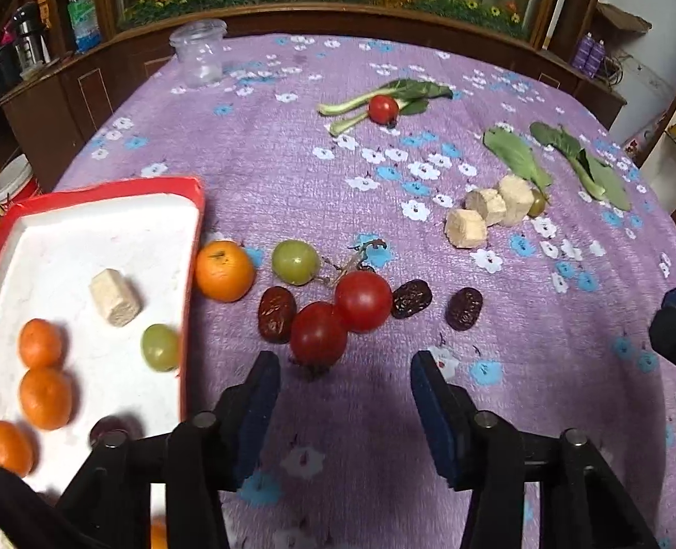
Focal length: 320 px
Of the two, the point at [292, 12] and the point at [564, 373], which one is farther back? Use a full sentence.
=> Out of the point at [292, 12] and the point at [564, 373], the one further from the camera is the point at [292, 12].
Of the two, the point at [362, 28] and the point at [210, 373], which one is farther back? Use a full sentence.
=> Out of the point at [362, 28] and the point at [210, 373], the one further from the camera is the point at [362, 28].
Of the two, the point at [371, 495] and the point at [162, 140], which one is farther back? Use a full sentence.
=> Out of the point at [371, 495] and the point at [162, 140], the one further from the camera is the point at [162, 140].
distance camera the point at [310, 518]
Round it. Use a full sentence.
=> The camera sees the point at [310, 518] at a depth of 0.12 m.
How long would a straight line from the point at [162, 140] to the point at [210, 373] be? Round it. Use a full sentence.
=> The point at [162, 140] and the point at [210, 373] sit about 0.25 m from each other.
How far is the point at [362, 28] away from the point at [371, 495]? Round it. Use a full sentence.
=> Taking depth into account, the point at [362, 28] and the point at [371, 495] are 1.31 m apart.
